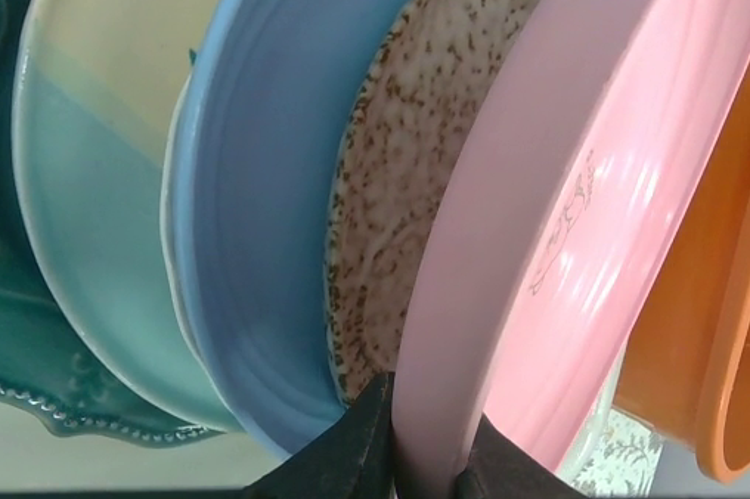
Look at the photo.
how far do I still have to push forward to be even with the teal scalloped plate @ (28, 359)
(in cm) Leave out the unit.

2

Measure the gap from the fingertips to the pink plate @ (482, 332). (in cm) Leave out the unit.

6

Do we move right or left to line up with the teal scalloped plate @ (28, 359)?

left

